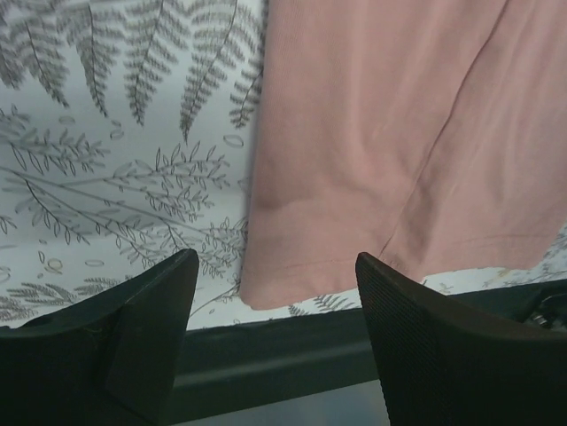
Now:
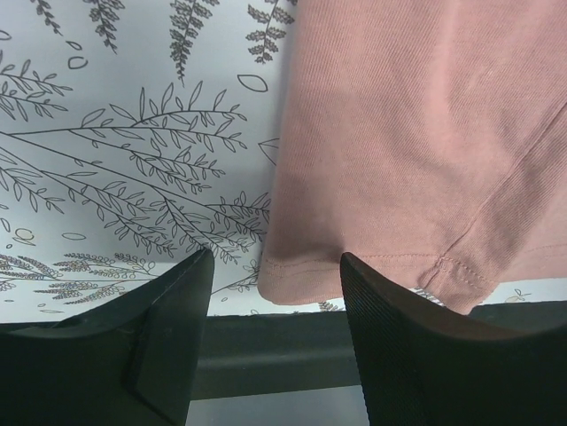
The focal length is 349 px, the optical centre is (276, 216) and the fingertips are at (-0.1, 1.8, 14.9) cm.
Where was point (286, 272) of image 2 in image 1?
[262, 279]
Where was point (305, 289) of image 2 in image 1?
[278, 294]
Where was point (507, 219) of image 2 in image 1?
[416, 223]
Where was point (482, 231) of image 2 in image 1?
[402, 234]
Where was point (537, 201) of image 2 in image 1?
[432, 209]
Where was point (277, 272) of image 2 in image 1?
[255, 279]
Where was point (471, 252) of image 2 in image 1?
[398, 251]
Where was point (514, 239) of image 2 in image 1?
[423, 238]
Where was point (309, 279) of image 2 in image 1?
[281, 284]
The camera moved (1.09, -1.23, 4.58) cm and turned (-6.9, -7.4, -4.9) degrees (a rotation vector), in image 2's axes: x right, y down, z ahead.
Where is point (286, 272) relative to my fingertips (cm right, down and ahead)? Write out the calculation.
In image 1: (262, 279)
Lens distortion: small
With the camera's turn undone = (262, 279) rotated by (6.9, 7.4, 4.9) degrees = (304, 237)
Disparity in y = 237 - 272 = -35 px
Pixels from centre = 237 - 216 = 21 px
Depth = (focal length * move down - pixels from centre * move ahead) / disparity = (349 * (-1.23) - 21 * 4.58) / (-35) = (-429.27 - 96.18) / (-35) = -525.45 / (-35) = 15.0 cm
Right of the camera = (x - centre x) * depth / focal length = (286 - 276) * 15.0 / 349 = 0.4 cm
Down from the camera = (y - centre y) * depth / focal length = (272 - 216) * 15.0 / 349 = 2.4 cm
From the fingertips = (right, down, depth) - fingertips = (0.4, 2.4, 15.0) - (-0.1, 1.8, 14.9) = (0.5, 0.6, 0.1) cm
Is that point where the fingertips would close? yes
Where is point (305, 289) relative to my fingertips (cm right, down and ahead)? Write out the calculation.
In image 1: (278, 294)
Lens distortion: small
With the camera's turn undone = (278, 294) rotated by (6.9, 7.4, 4.9) degrees = (318, 253)
Disparity in y = 253 - 289 = -36 px
Pixels from centre = 253 - 216 = 37 px
Depth = (focal length * move down - pixels from centre * move ahead) / disparity = (349 * (-1.23) - 37 * 4.58) / (-36) = (-429.27 - 169.46) / (-36) = -598.73 / (-36) = 16.6 cm
Right of the camera = (x - centre x) * depth / focal length = (305 - 276) * 16.6 / 349 = 1.4 cm
Down from the camera = (y - centre y) * depth / focal length = (289 - 216) * 16.6 / 349 = 3.5 cm
From the fingertips = (right, down, depth) - fingertips = (1.4, 3.5, 16.6) - (-0.1, 1.8, 14.9) = (1.5, 1.7, 1.7) cm
Is that point where the fingertips would close? no
